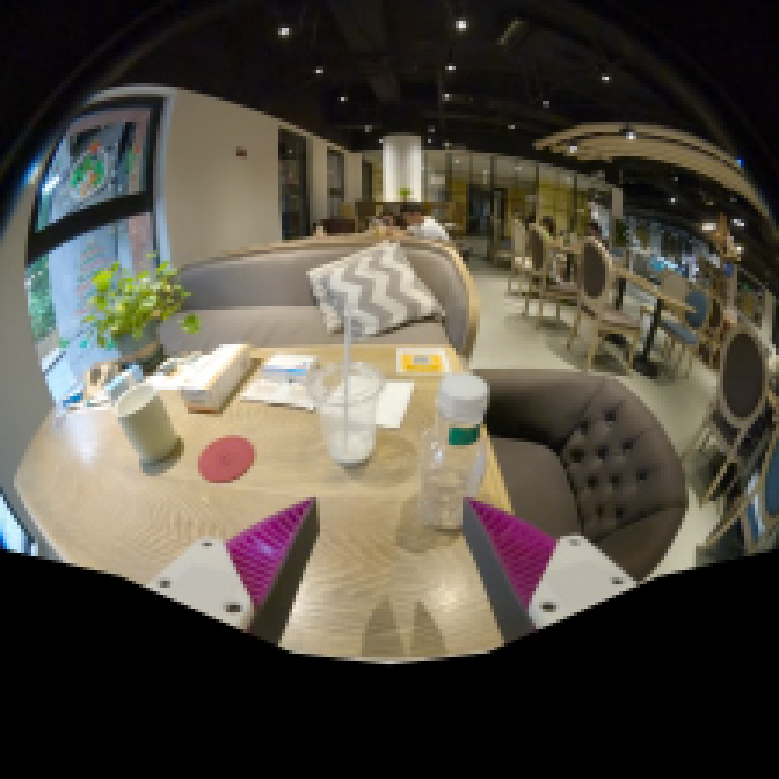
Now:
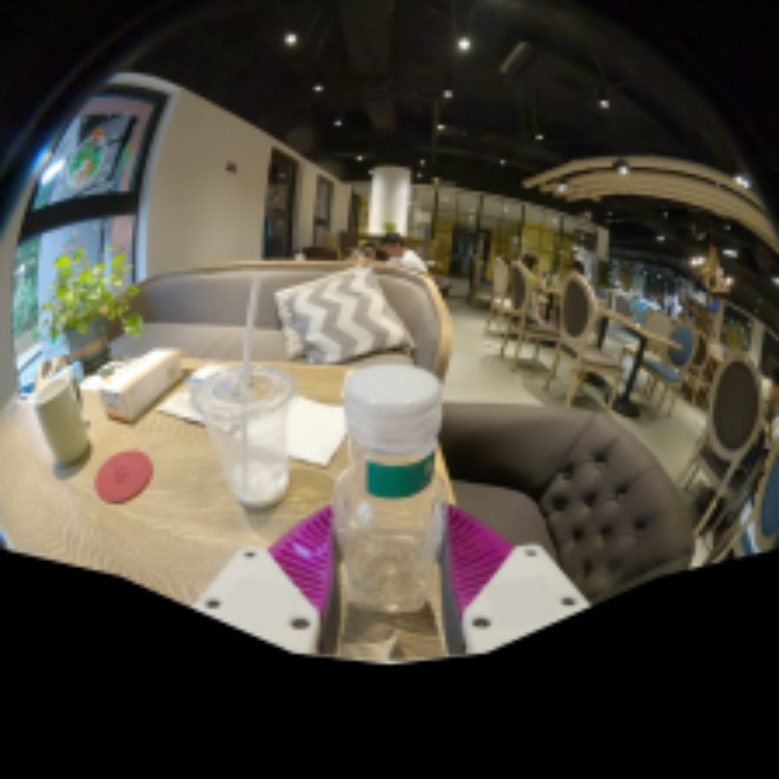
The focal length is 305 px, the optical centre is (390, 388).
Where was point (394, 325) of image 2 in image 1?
[425, 296]
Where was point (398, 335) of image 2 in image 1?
[429, 306]
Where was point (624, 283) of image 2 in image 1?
[641, 241]
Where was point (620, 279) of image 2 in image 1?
[638, 237]
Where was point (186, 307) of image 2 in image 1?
[218, 293]
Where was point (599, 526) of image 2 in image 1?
[609, 476]
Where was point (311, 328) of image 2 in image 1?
[347, 304]
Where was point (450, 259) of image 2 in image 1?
[467, 219]
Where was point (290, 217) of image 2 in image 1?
[304, 191]
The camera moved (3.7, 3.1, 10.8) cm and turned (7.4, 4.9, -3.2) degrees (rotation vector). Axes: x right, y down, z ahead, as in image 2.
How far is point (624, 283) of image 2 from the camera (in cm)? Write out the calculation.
Match in image 1: (641, 241)
Lens distortion: too large to triangulate
Depth by eye ~ 443.6 cm
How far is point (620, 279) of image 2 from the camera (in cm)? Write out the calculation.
Match in image 1: (638, 237)
Lens distortion: too large to triangulate
Depth by eye ~ 452.6 cm
